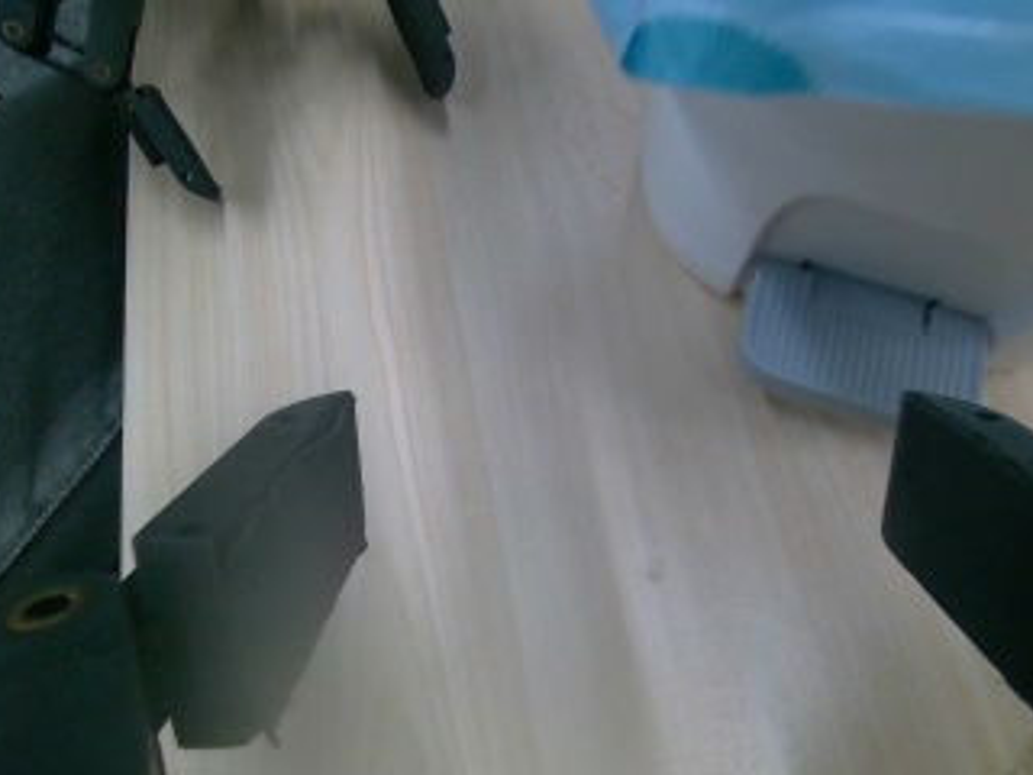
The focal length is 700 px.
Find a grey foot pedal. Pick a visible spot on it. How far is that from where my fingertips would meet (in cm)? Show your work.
Where the fingertips would meet: pixel (616, 427), depth ≈ 11.2 cm
Grey foot pedal: pixel (850, 343), depth ≈ 19.9 cm
Forward = object depth - fingertip depth = 19.9 - 11.2 = 8.7 cm
Right of the fingertips ≈ 7.3 cm
Down from the fingertips ≈ -1.9 cm
Distance = √(forward² + right² + down²) = √(8.7² + 7.3² + (-1.9)²) = 11.5 cm
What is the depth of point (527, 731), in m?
0.19
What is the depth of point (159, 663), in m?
0.07
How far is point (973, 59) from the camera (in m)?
0.08
